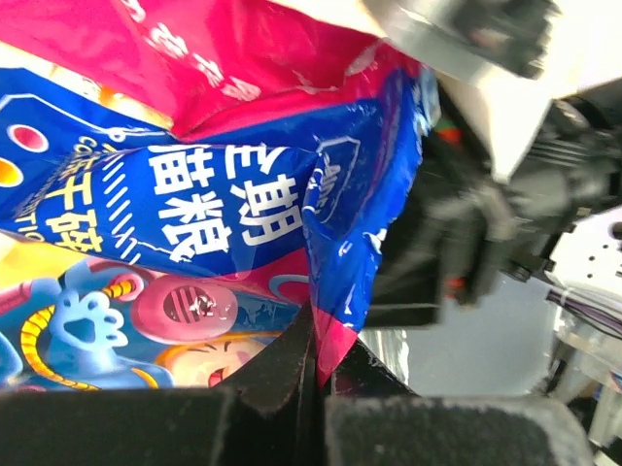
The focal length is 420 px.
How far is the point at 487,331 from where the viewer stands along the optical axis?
70.6 cm

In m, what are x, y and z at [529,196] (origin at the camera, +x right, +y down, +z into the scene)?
(0.085, -0.014, 0.155)

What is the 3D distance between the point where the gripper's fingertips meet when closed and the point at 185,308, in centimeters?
5.6

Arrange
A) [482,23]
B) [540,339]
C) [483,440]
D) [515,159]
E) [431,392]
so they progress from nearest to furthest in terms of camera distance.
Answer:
[483,440]
[482,23]
[515,159]
[431,392]
[540,339]

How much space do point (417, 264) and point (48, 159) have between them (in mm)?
148

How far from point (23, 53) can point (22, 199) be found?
0.05 meters

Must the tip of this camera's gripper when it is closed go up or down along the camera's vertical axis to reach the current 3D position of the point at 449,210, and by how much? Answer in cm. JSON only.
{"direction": "up", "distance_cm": 3.3}

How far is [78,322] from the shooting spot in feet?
0.54

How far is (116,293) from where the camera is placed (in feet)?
0.55

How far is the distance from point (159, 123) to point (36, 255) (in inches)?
2.70

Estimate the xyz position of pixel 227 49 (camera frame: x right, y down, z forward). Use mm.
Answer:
(-33, -73, 169)

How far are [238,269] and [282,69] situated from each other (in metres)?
0.08

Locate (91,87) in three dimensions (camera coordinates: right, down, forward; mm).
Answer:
(-84, -56, 169)

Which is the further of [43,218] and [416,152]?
[43,218]

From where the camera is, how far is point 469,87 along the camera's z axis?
0.12 metres

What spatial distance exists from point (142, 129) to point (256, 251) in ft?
0.23

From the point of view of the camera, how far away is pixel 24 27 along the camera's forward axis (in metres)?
0.16

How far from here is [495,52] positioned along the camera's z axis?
10.1 centimetres

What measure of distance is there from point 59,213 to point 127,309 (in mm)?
43

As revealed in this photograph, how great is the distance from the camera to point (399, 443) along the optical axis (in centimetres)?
3.2

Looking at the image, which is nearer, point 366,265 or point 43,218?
point 366,265

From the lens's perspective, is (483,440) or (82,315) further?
(82,315)

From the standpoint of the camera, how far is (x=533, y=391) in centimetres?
91.2

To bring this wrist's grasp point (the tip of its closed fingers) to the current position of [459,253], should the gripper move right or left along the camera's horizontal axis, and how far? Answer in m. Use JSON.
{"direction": "right", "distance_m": 0.050}

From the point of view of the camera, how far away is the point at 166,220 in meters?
0.16

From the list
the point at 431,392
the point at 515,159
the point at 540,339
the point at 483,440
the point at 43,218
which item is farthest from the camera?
the point at 540,339

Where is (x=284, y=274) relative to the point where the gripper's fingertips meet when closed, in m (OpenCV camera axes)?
(-0.015, -0.010, 0.008)
